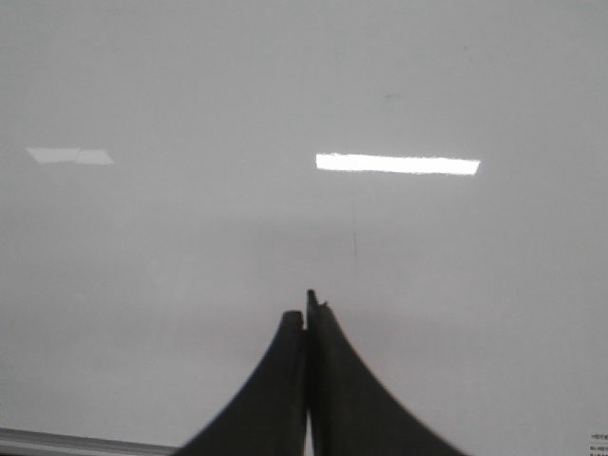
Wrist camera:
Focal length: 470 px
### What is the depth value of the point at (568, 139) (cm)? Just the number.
28.7

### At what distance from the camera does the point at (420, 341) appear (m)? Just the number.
0.297

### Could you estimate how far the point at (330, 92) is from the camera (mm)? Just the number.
304

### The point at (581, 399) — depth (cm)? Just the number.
28.6

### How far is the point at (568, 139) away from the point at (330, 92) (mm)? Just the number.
149

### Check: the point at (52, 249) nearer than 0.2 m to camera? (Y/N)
N

